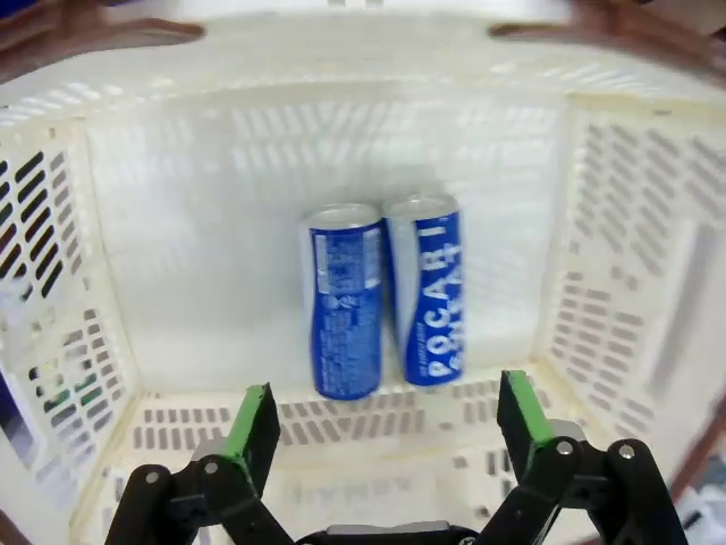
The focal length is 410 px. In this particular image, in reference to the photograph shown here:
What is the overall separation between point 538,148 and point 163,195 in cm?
27.3

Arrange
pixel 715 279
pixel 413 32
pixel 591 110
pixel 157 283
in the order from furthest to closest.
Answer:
pixel 157 283, pixel 591 110, pixel 715 279, pixel 413 32

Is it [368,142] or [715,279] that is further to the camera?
[368,142]

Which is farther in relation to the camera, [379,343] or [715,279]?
[379,343]

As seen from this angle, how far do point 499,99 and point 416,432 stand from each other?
24.5 centimetres

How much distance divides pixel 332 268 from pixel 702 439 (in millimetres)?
242

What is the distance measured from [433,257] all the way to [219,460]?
18.4 centimetres

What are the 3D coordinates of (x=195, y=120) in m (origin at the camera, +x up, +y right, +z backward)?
(0.105, -0.112, -0.243)

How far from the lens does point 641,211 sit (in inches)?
8.22

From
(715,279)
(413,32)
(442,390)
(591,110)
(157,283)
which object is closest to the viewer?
(413,32)

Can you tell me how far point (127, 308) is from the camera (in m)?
0.288

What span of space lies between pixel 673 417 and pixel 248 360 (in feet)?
1.000

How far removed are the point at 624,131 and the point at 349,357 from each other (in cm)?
23.6

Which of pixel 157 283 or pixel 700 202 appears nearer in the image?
pixel 700 202

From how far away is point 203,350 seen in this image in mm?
311

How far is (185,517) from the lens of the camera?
0.086 meters

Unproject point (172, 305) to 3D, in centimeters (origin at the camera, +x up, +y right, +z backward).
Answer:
(-2.1, -14.7, -29.3)

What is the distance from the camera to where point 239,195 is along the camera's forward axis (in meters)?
0.269

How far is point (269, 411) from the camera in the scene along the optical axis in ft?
0.437

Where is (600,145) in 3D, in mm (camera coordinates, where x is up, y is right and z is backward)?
(92, 163, -242)

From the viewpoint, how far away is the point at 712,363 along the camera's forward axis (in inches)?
5.99

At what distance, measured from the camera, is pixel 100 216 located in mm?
258

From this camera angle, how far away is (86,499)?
0.652 ft
